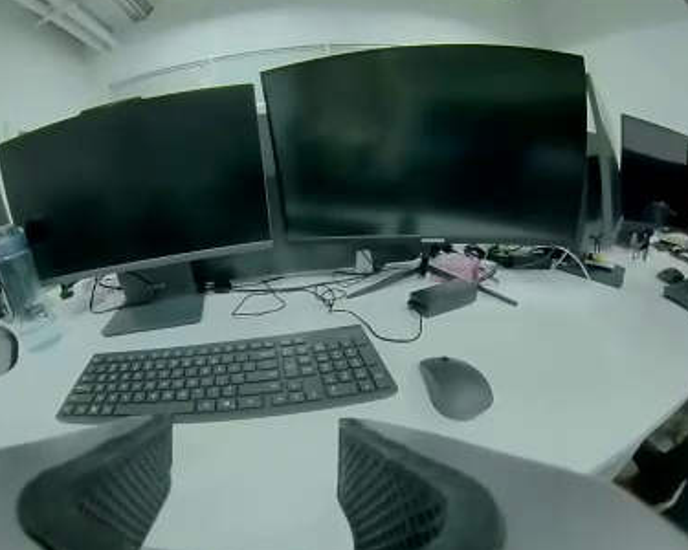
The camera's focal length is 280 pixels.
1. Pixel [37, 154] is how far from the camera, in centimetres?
~29.0cm
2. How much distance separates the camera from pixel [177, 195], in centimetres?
~44.0cm
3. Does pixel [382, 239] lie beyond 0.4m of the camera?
Yep
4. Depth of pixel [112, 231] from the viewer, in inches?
~15.8in
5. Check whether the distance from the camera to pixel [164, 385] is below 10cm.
Nope
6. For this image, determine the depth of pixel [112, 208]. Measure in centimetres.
~39.1cm
